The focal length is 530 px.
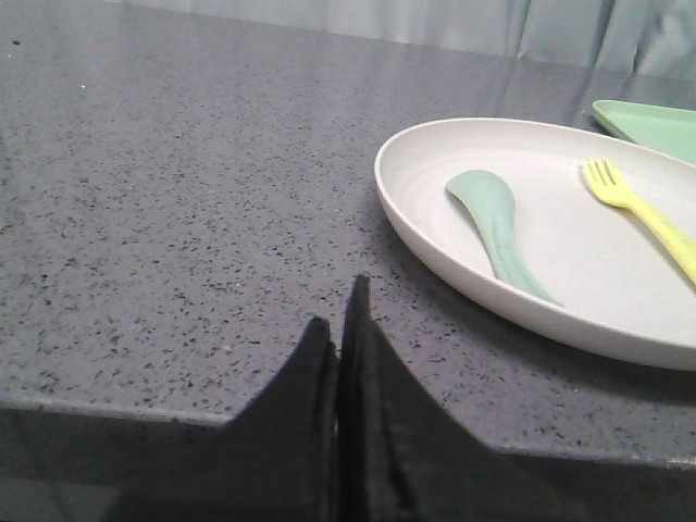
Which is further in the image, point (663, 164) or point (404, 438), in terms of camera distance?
point (663, 164)

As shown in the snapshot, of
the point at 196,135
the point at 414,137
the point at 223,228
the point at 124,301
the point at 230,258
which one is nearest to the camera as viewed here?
the point at 124,301

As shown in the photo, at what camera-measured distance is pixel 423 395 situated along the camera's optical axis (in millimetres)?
86

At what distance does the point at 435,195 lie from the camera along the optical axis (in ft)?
1.048

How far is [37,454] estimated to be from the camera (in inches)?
6.77

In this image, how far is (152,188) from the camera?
0.290 metres

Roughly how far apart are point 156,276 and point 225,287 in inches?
1.17

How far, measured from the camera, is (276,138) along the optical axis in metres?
0.374

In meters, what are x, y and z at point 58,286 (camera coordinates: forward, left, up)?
(0.213, 0.115, -0.020)

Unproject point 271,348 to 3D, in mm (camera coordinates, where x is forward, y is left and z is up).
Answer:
(198, 29, -41)

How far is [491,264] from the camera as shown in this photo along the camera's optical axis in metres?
0.262

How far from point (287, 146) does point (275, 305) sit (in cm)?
17.3

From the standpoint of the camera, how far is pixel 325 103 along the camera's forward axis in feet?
1.495

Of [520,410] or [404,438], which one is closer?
[404,438]

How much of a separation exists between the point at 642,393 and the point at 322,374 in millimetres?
160

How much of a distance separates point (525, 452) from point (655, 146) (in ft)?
1.236

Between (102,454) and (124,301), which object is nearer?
(102,454)

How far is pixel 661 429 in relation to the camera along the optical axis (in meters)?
0.188

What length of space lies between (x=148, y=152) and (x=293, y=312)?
17.1 cm

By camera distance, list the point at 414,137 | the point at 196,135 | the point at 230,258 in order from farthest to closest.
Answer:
the point at 196,135
the point at 414,137
the point at 230,258

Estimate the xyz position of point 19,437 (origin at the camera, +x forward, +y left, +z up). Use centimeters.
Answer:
(16.8, 10.3, -6.3)

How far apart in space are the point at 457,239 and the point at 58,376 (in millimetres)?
190

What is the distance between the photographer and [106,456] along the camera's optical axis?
0.564 feet
